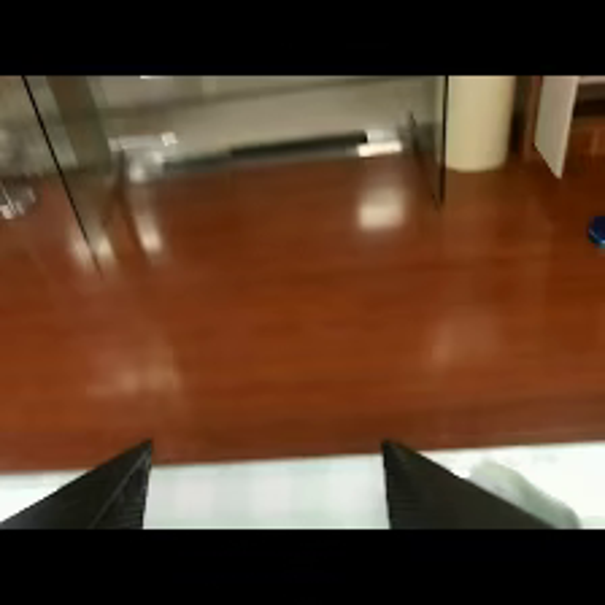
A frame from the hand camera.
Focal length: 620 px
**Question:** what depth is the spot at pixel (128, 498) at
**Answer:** Roughly 0.167 metres

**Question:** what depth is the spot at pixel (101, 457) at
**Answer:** Roughly 0.646 metres

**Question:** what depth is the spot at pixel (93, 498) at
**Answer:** Roughly 0.147 metres

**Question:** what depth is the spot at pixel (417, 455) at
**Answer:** Roughly 0.182 metres

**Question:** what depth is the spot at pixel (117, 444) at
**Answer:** Roughly 0.657 metres

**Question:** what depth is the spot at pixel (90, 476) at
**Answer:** Roughly 0.162 metres

